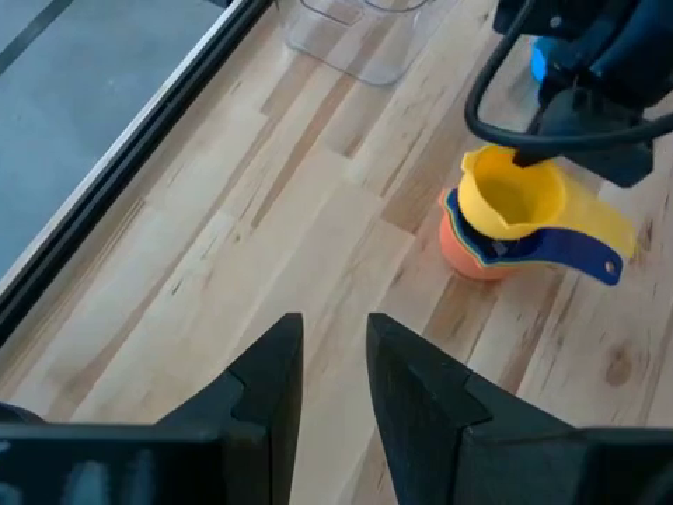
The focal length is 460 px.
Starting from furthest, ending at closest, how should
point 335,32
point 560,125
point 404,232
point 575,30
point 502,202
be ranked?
1. point 335,32
2. point 404,232
3. point 502,202
4. point 575,30
5. point 560,125

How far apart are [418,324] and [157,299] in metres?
0.236

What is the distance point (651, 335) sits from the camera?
40.9 centimetres

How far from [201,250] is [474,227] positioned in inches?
9.60

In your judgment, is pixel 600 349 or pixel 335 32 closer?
pixel 600 349

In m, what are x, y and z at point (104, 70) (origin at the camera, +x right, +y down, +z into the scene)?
(-0.821, -0.644, 1.542)

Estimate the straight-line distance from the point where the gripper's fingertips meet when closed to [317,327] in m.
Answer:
0.295

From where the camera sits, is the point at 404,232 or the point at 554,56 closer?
the point at 554,56

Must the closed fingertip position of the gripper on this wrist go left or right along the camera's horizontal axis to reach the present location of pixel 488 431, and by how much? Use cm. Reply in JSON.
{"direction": "right", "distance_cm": 1.8}

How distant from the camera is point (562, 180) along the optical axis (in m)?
0.343

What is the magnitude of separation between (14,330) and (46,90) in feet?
4.863

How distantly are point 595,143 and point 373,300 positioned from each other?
0.221 meters

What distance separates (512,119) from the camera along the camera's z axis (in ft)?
1.602

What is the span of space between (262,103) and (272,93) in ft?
0.054

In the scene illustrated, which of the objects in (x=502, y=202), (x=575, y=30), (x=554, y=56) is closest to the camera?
(x=575, y=30)

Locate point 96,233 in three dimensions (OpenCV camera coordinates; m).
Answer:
(-0.235, -0.019, 0.425)

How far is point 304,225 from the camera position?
17.18 inches

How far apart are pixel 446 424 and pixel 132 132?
47.0 cm

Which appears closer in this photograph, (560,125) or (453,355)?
(560,125)

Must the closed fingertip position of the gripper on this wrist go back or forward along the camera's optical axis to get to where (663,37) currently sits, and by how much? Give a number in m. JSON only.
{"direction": "forward", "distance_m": 0.141}

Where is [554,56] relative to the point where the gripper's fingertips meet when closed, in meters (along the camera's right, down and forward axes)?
(0.139, -0.146, 0.194)

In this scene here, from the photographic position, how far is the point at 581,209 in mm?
348

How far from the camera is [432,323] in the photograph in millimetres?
406

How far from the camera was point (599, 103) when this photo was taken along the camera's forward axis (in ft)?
0.836

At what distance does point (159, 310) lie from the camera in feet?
1.312

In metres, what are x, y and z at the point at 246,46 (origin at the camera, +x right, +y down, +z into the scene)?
(-0.104, -0.236, 0.516)

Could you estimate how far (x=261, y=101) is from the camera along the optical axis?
0.488 metres
